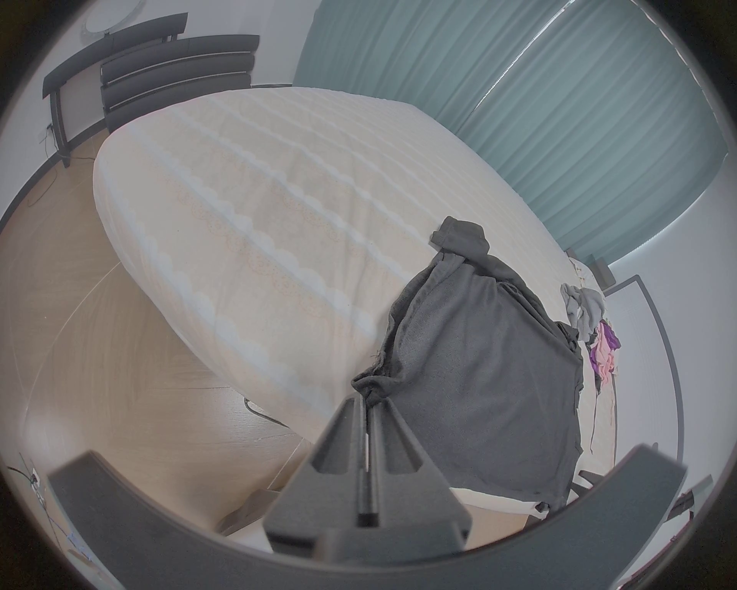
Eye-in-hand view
Check whether the point at (198, 305) lies at a greater depth than the point at (503, 142).
Answer: no
depth of the point at (277, 391)
Answer in a sentence.
Answer: The point at (277, 391) sits about 131mm away.
Can you see whether the point at (453, 142) or the point at (309, 343) is farther from the camera? Tell me briefly.
Answer: The point at (453, 142).
What's the 3D distance the point at (238, 164) to the point at (503, 142)? Tell me briefly.
Answer: approx 1698mm
What distance is the point at (238, 164) from the camera at? Tell me briefly.
Answer: About 183mm from the camera.
So how far away from us is the point at (473, 434) in this picture? Tell me briefly.
Answer: About 167mm from the camera.
